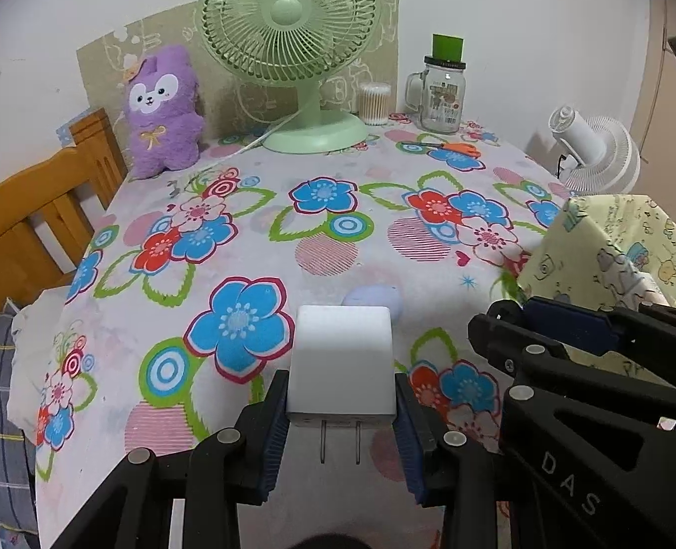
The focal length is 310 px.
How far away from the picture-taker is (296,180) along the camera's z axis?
36.0cm

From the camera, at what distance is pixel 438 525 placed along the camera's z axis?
0.116 meters

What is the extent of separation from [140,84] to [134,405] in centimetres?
46.4

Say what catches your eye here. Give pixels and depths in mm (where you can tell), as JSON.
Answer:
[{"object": "flowered tablecloth", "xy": [335, 232], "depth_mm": 284}, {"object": "white plug adapter", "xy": [341, 351], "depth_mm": 110}, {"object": "wooden chair", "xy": [29, 187]}]

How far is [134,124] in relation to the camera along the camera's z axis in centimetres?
35.9

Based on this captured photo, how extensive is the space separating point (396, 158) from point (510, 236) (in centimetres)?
19.4

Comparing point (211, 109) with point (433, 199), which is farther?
point (211, 109)

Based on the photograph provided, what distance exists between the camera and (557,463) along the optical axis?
0.142 feet

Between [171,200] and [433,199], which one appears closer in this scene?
[433,199]

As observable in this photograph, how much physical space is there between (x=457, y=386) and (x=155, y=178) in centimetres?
49.4

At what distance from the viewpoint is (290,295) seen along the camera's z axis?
232 millimetres

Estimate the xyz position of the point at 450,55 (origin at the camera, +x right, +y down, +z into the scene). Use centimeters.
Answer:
(18.2, -36.5, 38.3)

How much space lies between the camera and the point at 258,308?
22.4cm

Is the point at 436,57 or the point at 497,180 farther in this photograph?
the point at 436,57

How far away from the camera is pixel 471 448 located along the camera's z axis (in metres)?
0.065

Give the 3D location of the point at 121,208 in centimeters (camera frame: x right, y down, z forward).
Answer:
(-31.4, -10.4, 35.8)

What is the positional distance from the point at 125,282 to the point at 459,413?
311 millimetres

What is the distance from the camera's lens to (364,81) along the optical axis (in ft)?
1.676
